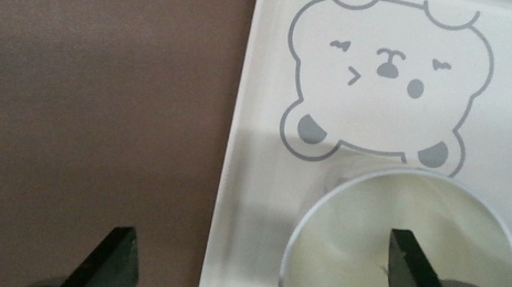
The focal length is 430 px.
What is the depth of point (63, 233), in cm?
21.9
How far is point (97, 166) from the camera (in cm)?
21.8
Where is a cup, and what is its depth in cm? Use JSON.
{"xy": [353, 264], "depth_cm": 20.9}
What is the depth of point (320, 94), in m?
0.214
